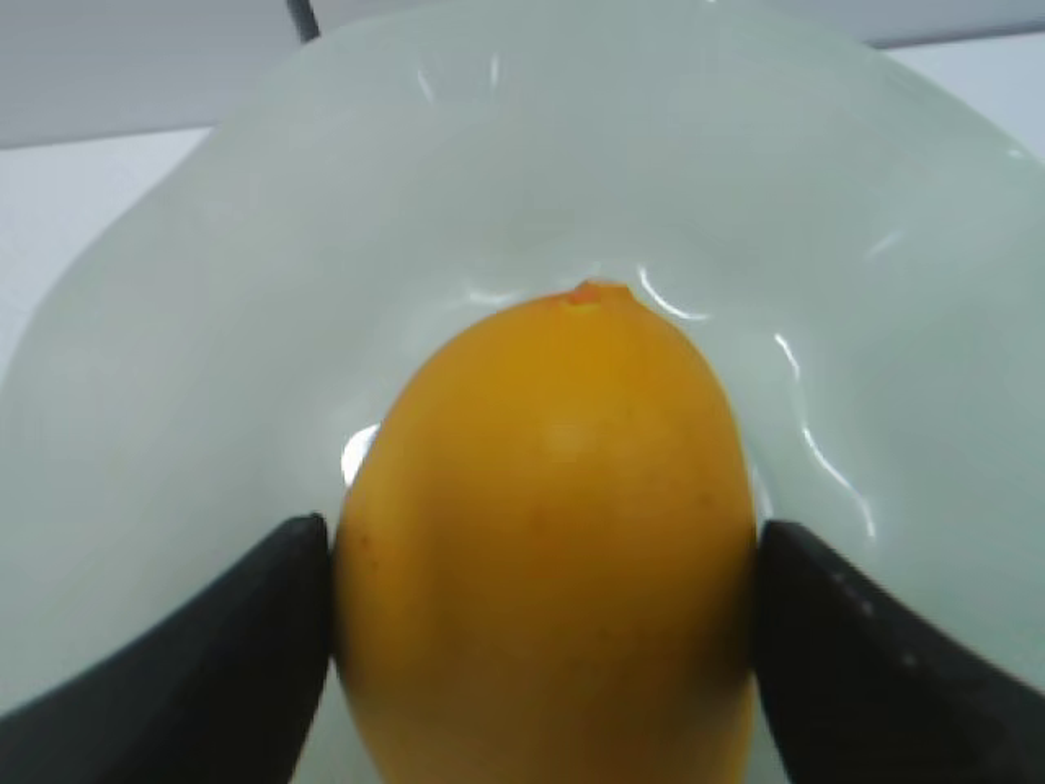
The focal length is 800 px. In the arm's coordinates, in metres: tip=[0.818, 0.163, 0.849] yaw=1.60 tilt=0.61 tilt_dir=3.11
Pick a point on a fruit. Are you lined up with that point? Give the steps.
Fruit: at (546, 541)
Where the gripper would land if it went straight down: (540, 602)
Gap right in the image ≈ -0.001 m
Gap up in the image ≈ 0.008 m
Image right, in the arm's axes = (cos(yaw), sin(yaw)) = (cos(1.60), sin(1.60)) = (-0.029, 1.000)
Image up, in the arm's axes = (-sin(yaw), cos(yaw)) = (-1.000, -0.029)
Move = gap right × image right + gap up × image up = -0.001 × (-0.029, 1.000) + 0.008 × (-1.000, -0.029) = (-0.008, -0.001) m
Target = tip + move = (0.818, 0.163) + (-0.008, -0.001) = (0.810, 0.162) m
Distance to move = √((-0.008)² + (-0.001)²) = 0.008 m
Lined up (within 0.02 m)? 0.008 < 0.02, so yes
